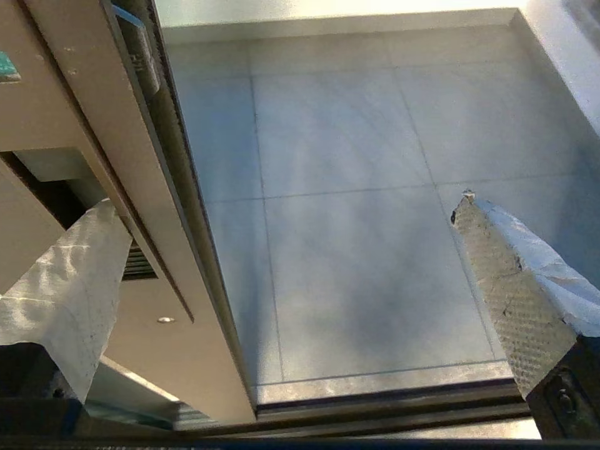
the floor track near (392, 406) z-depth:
1.07 m
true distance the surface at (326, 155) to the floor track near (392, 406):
0.83 m
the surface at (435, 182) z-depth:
1.44 m
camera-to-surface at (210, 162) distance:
1.42 m
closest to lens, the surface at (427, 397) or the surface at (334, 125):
The surface at (427, 397)
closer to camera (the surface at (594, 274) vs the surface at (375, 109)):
The surface at (594, 274)
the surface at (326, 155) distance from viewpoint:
1.46 m
